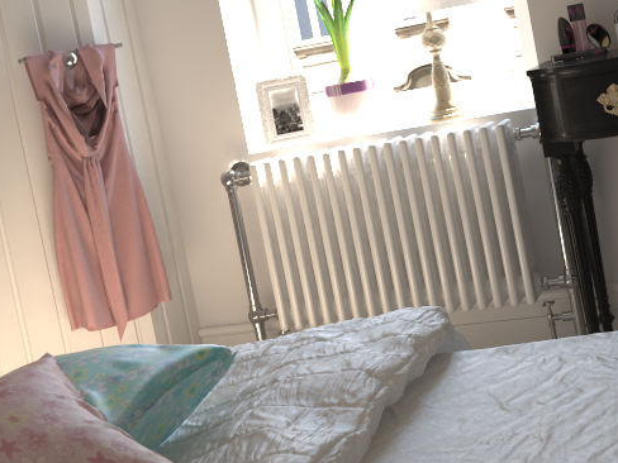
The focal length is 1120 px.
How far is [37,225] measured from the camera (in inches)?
130

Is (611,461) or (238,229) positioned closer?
(611,461)

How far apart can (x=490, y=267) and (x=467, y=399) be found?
1.69 m

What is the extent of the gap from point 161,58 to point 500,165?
115 centimetres

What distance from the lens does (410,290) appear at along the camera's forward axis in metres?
3.28

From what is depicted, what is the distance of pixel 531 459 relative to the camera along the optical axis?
1271mm

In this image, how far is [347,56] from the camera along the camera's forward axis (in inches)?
136

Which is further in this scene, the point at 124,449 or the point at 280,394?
the point at 280,394

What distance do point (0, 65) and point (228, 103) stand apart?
70cm

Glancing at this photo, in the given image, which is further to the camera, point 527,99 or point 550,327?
point 527,99

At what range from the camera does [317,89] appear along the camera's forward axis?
3.68 m

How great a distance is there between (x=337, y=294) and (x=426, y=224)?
1.12 feet

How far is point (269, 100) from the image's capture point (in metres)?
3.53

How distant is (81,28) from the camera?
3299 mm

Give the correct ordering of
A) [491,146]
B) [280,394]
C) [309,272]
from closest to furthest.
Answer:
[280,394], [491,146], [309,272]

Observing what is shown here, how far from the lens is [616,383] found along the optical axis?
1450mm

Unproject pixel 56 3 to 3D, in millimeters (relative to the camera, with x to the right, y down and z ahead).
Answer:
(-739, -669, 3263)

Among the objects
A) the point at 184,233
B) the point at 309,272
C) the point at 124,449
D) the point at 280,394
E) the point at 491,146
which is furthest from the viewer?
the point at 184,233

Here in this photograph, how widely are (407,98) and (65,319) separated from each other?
1248 mm

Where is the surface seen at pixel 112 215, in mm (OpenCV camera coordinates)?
(-581, -50, 3358)

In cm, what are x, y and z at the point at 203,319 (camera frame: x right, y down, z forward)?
(-34, 28, 372)

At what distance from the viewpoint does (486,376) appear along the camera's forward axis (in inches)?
62.5

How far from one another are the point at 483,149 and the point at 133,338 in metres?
1.19
